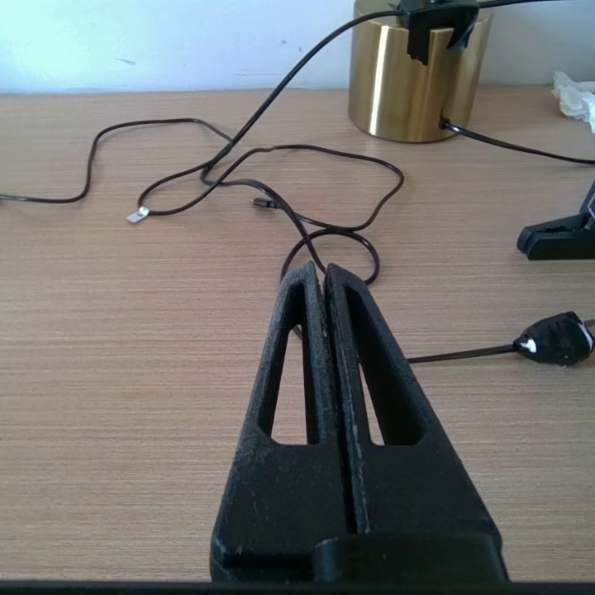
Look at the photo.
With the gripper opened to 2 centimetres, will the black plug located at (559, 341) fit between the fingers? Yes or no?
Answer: No.
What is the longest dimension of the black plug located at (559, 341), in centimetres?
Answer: Estimated 4.7 centimetres.
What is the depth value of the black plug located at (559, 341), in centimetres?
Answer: About 32.1 centimetres from the camera.
